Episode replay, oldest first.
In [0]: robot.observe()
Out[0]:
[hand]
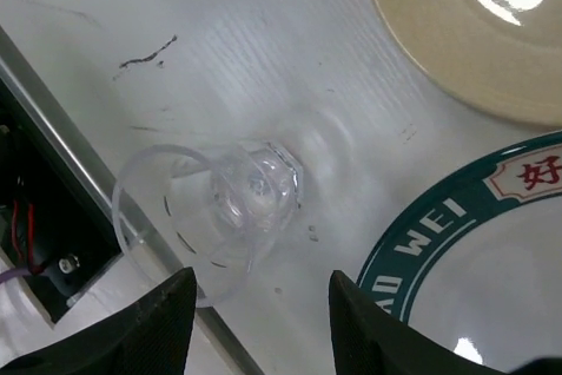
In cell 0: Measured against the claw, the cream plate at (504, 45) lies right.
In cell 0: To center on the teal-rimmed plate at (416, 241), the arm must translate right.
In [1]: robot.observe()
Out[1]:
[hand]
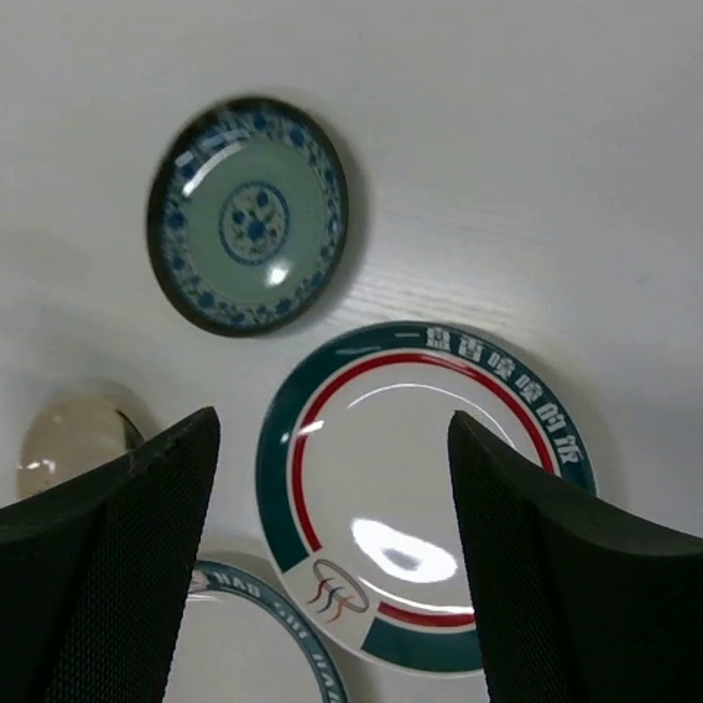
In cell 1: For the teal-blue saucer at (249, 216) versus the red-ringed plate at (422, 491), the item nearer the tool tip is the red-ringed plate.
